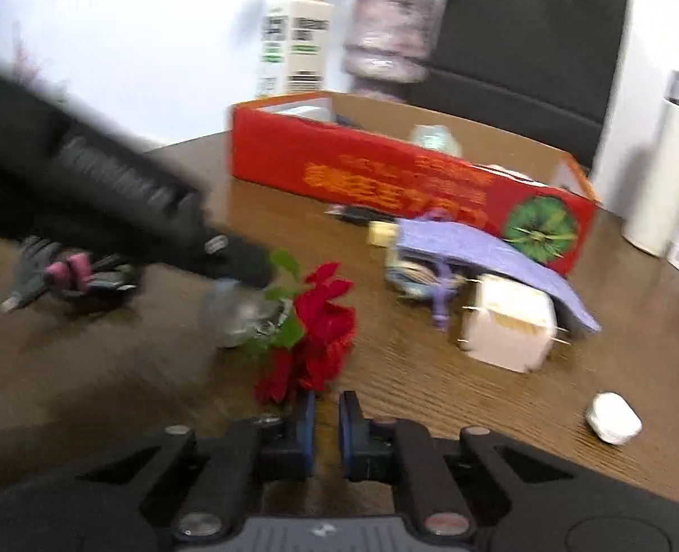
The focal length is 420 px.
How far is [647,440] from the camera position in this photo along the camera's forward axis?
16.9cm

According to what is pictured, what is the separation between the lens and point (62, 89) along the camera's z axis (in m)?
1.21

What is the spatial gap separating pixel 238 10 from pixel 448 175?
718mm

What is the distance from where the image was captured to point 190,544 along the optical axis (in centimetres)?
4.8

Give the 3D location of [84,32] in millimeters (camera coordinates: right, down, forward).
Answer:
(-829, -823, 1026)

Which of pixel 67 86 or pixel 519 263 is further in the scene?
pixel 67 86

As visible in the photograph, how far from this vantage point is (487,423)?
0.17m

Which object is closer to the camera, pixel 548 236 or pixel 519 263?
pixel 519 263

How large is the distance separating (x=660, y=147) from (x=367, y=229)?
380 millimetres

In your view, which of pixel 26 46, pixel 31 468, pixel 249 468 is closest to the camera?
pixel 249 468

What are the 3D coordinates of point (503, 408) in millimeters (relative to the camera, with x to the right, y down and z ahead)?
(79, 62, 183)

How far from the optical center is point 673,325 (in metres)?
0.28

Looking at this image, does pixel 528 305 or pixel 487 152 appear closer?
pixel 528 305

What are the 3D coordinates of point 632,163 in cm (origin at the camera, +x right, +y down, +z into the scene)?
(44.0, -17.5, 50.2)

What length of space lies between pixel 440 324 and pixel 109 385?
17.1 centimetres

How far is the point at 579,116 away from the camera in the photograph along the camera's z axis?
17.11 inches

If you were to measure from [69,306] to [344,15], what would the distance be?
0.68 metres

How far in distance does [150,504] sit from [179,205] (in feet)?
0.24

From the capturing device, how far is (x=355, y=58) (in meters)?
0.55

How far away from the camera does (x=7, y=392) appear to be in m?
0.14

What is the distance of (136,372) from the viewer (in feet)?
0.56

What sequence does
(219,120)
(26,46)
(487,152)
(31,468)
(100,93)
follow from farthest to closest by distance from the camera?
(26,46)
(100,93)
(219,120)
(487,152)
(31,468)

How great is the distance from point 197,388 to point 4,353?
110 mm
